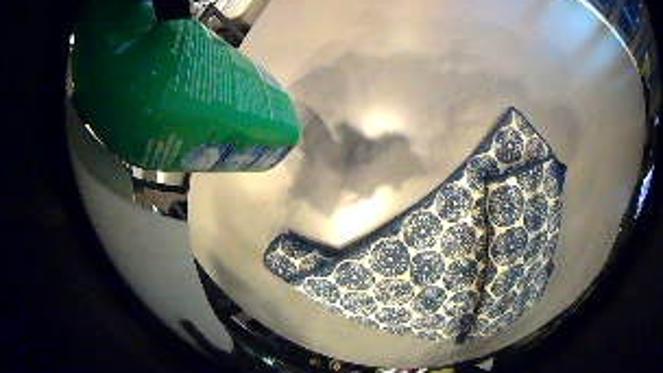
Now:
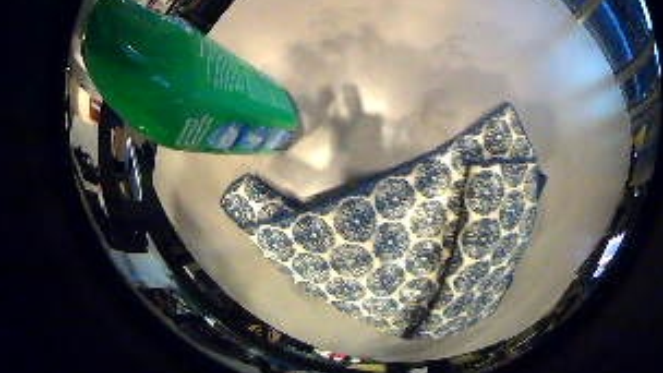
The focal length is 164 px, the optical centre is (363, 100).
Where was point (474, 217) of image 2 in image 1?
[499, 230]
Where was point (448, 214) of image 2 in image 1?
[475, 231]
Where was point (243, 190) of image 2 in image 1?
[281, 249]
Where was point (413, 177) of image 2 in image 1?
[435, 207]
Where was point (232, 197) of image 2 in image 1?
[272, 257]
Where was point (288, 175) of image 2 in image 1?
[320, 227]
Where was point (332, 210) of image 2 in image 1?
[367, 254]
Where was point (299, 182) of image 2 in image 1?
[331, 231]
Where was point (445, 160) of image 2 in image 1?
[463, 183]
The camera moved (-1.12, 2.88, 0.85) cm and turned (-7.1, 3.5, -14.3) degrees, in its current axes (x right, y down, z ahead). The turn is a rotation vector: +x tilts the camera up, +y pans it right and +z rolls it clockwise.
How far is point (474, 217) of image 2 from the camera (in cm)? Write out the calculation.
Match in image 1: (499, 230)
Lens distortion: too large to triangulate
Depth ≈ 10.6 cm
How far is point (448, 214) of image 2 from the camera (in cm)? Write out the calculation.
Match in image 1: (475, 231)
Lens distortion: too large to triangulate
Depth ≈ 13.2 cm
